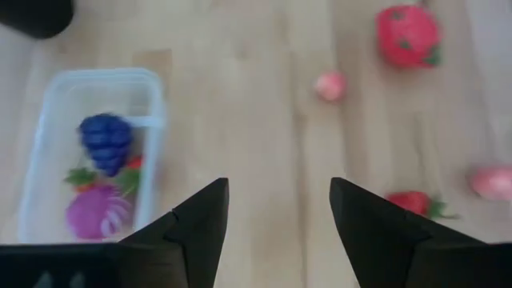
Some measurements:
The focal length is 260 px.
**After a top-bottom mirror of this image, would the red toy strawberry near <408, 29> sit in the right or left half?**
Right.

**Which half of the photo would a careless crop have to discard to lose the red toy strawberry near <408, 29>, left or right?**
Right.

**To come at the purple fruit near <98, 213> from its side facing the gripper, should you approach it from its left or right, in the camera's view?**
Right.

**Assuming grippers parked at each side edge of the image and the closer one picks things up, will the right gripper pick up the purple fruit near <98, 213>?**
No.

